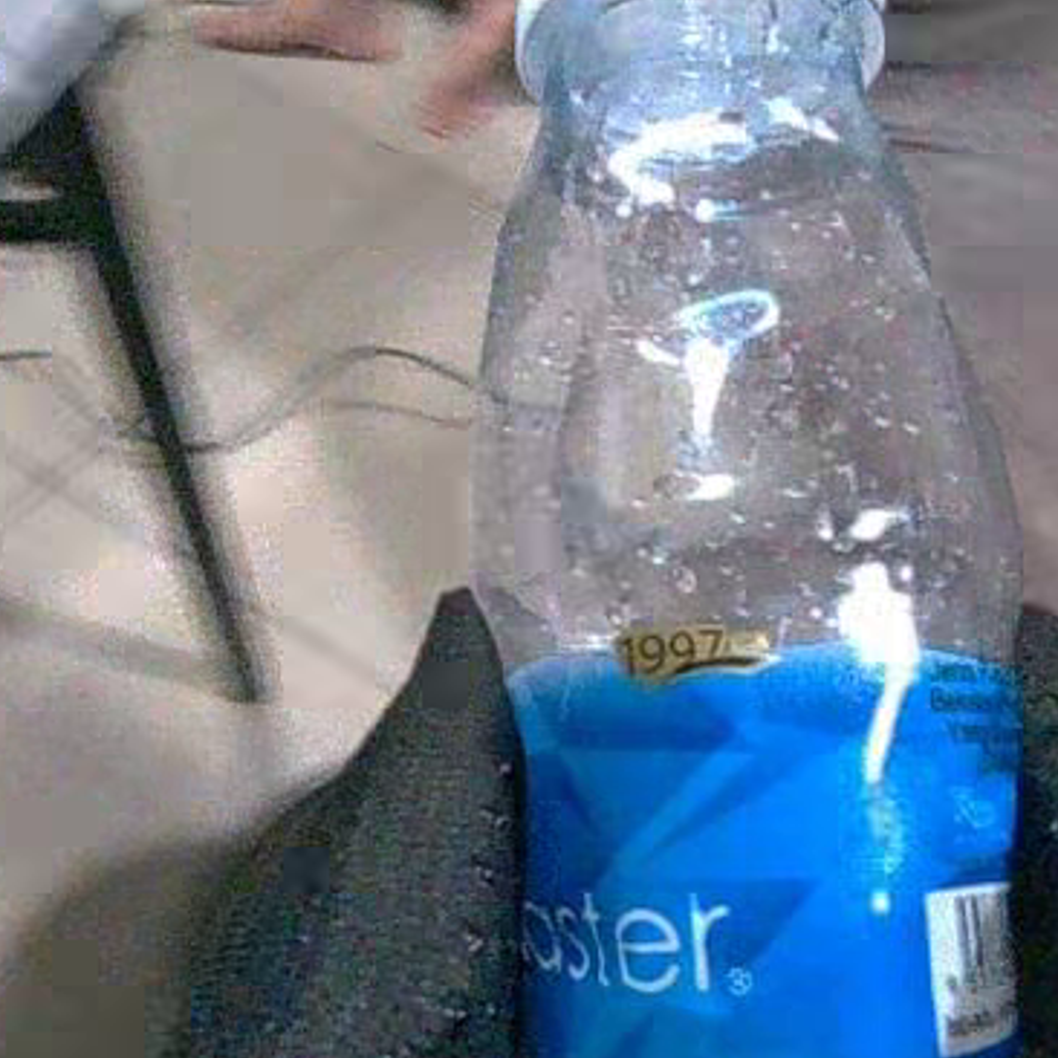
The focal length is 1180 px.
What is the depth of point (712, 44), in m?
0.09
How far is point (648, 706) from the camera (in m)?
0.07
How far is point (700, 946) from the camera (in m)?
0.07
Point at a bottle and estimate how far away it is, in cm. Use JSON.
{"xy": [747, 539], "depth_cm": 7.7}
